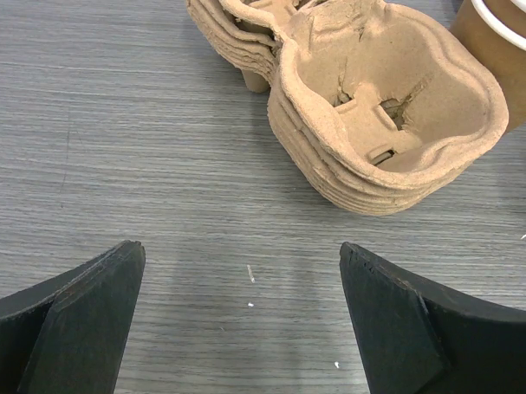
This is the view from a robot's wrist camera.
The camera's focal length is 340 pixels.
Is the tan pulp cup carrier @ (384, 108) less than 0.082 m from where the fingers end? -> no
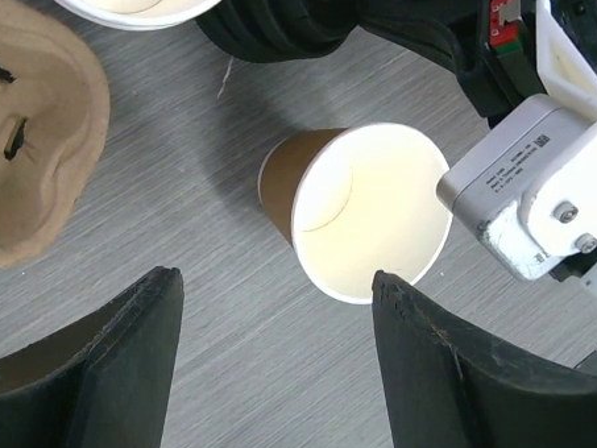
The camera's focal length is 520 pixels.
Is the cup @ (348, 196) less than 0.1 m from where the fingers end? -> no
